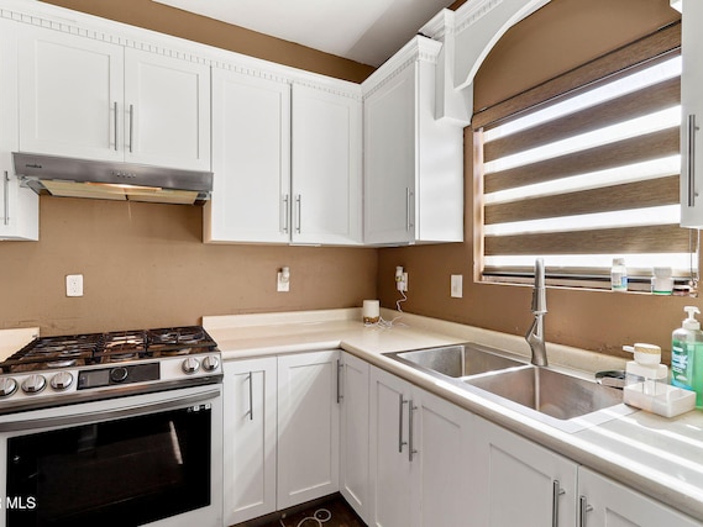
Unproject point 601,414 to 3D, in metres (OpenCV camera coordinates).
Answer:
(0.69, 0.42, 1.06)

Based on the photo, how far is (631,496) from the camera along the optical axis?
0.79m

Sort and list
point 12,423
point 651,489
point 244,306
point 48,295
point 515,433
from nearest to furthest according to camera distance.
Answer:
point 651,489 → point 515,433 → point 12,423 → point 48,295 → point 244,306

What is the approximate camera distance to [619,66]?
1414mm

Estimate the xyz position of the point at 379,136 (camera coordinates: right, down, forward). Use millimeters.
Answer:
(167, -757, 2261)

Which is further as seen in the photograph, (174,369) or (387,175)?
(387,175)

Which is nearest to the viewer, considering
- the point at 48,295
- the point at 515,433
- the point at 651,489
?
the point at 651,489

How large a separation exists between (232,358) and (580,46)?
6.56ft

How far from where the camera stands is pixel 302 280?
8.55 ft

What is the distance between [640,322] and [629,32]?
1.04 metres

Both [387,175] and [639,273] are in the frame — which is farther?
[387,175]

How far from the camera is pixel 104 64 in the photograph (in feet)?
5.75

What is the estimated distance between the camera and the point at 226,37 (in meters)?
2.35

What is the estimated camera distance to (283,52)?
252cm

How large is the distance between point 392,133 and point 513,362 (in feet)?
4.41

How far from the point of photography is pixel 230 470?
5.84 ft

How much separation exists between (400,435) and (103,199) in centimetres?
194

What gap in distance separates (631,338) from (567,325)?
0.24 metres

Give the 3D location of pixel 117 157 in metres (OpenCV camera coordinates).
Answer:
(-1.10, -0.50, 1.77)

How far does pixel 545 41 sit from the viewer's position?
169cm

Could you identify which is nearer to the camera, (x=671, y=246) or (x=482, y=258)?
(x=671, y=246)

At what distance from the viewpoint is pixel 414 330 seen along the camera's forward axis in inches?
93.2

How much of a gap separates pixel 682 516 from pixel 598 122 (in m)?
1.36
